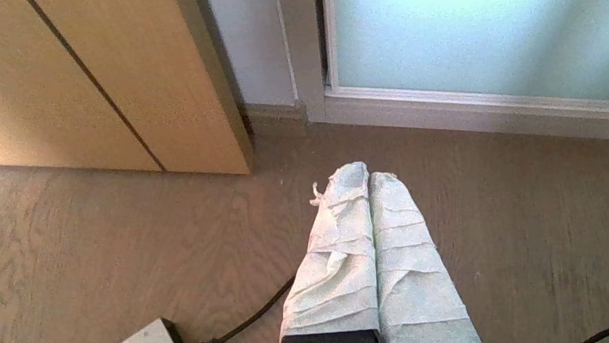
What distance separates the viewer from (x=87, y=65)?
0.551 meters

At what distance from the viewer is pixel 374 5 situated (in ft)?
2.011

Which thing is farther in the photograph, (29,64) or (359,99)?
(359,99)

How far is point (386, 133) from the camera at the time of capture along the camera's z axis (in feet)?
2.655

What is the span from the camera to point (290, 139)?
32.32 inches

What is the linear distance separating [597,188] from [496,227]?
0.618ft

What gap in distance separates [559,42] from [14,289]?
0.914m

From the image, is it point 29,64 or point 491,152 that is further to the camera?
point 491,152

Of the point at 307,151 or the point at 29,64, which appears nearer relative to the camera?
the point at 29,64

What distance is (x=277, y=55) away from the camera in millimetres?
673

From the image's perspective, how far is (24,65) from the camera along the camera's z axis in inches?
22.04

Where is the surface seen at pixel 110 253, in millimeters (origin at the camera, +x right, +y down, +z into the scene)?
(-319, 136, 745)

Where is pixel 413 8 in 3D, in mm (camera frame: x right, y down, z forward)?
(146, -217, 608)

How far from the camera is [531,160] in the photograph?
757mm

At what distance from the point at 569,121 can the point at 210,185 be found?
620 millimetres

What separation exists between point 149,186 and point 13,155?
0.754 feet

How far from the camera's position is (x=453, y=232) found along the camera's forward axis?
0.710 meters

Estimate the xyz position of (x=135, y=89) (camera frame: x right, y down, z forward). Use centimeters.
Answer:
(-21.3, -10.3, 58.4)

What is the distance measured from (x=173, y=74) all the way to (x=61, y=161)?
0.365m

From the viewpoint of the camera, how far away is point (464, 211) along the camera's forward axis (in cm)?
72.5

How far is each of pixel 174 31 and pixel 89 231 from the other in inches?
17.23
